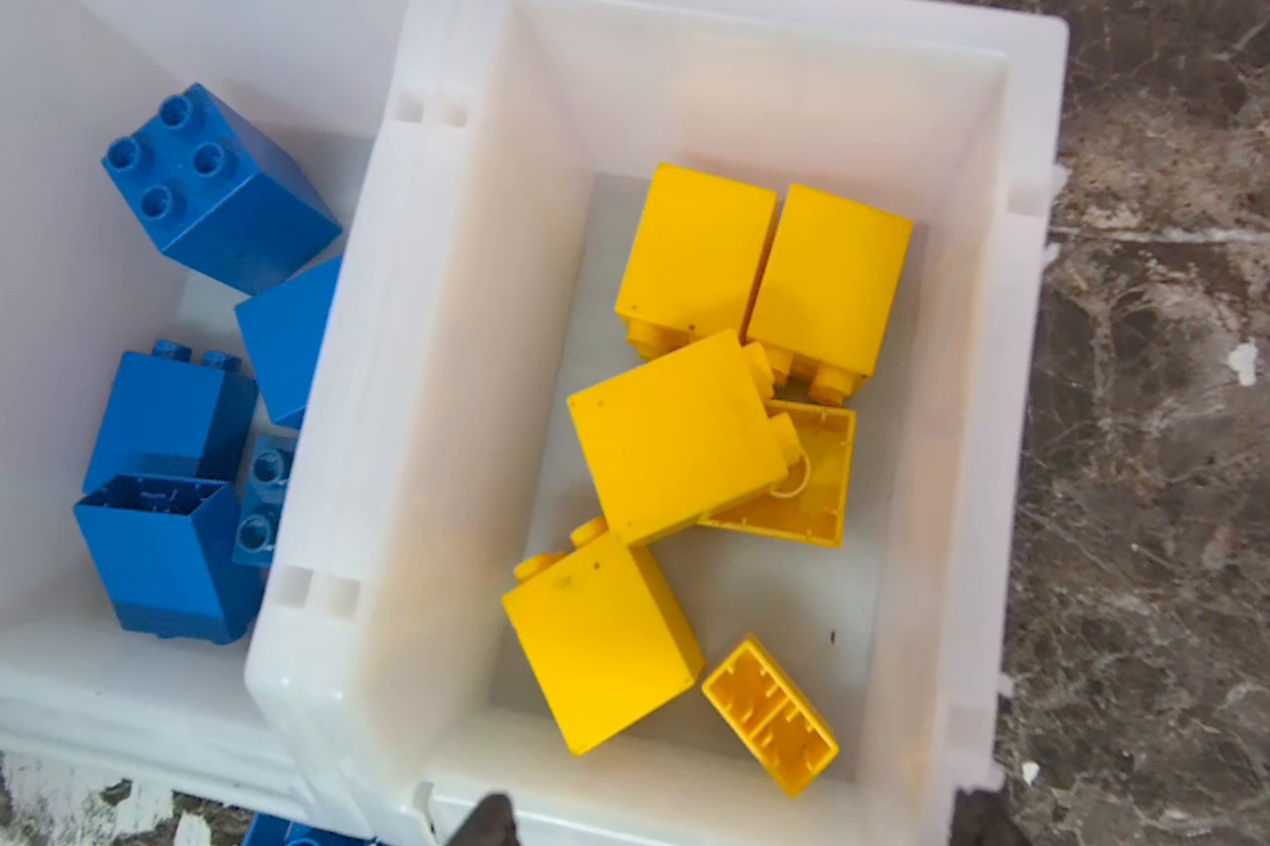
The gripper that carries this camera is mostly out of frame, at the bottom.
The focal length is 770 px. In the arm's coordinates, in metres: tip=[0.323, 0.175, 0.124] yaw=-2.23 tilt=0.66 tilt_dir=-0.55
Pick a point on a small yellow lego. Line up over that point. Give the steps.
Small yellow lego: at (755, 694)
Where the gripper would land: (755, 702)
Error right in the image ~ 0.000 m
Error up in the image ~ 0.002 m
Image right, in the arm's axes = (cos(yaw), sin(yaw)) = (cos(-2.23), sin(-2.23)) = (-0.612, -0.790)
Image up, in the arm's axes = (-sin(yaw), cos(yaw)) = (0.790, -0.612)
Move = error right * image right + error up * image up = 0.000 * (-0.612, -0.790) + 0.002 * (0.790, -0.612) = (0.002, -0.001) m
New position = tip + move = (0.323, 0.175) + (0.002, -0.001) = (0.325, 0.174) m
Length of the move = sqrt(0.002**2 + (-0.001)**2) = 0.002 m
Lined up before the move (within 0.02 m)? 0.002 < 0.02, so yes
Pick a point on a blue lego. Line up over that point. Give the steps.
Blue lego: at (224, 201)
Where the gripper would land: (755, 702)
Error right in the image ~ -0.131 m
Error up in the image ~ 0.116 m
Image right, in the arm's axes = (cos(yaw), sin(yaw)) = (cos(-2.23), sin(-2.23)) = (-0.612, -0.790)
Image up, in the arm's axes = (-sin(yaw), cos(yaw)) = (0.790, -0.612)
Move = error right * image right + error up * image up = -0.131 * (-0.612, -0.790) + 0.116 * (0.790, -0.612) = (0.172, 0.032) m
New position = tip + move = (0.323, 0.175) + (0.172, 0.032) = (0.495, 0.207) m
Length of the move = sqrt(0.172**2 + 0.032**2) = 0.175 m
Lined up before the move (within 0.02 m)? 0.175 >= 0.02, so no
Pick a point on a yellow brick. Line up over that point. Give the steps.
Yellow brick: at (823, 300)
Where the gripper would land: (755, 702)
Error right in the image ~ 0.018 m
Error up in the image ~ 0.089 m
Image right, in the arm's axes = (cos(yaw), sin(yaw)) = (cos(-2.23), sin(-2.23)) = (-0.612, -0.790)
Image up, in the arm's axes = (-sin(yaw), cos(yaw)) = (0.790, -0.612)
Move = error right * image right + error up * image up = 0.018 * (-0.612, -0.790) + 0.089 * (0.790, -0.612) = (0.059, -0.069) m
New position = tip + move = (0.323, 0.175) + (0.059, -0.069) = (0.382, 0.106) m
Length of the move = sqrt(0.059**2 + (-0.069)**2) = 0.091 m
Lined up before the move (within 0.02 m)? 0.091 >= 0.02, so no
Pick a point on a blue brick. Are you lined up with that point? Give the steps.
Blue brick: at (155, 523)
Where the gripper would land: (755, 702)
Error right in the image ~ -0.144 m
Error up in the image ~ 0.041 m
Image right, in the arm's axes = (cos(yaw), sin(yaw)) = (cos(-2.23), sin(-2.23)) = (-0.612, -0.790)
Image up, in the arm's axes = (-sin(yaw), cos(yaw)) = (0.790, -0.612)
Move = error right * image right + error up * image up = -0.144 * (-0.612, -0.790) + 0.041 * (0.790, -0.612) = (0.121, 0.089) m
New position = tip + move = (0.323, 0.175) + (0.121, 0.089) = (0.444, 0.264) m
Length of the move = sqrt(0.121**2 + 0.089**2) = 0.150 m
Lined up (within 0.02 m)? 0.150 >= 0.02, so no
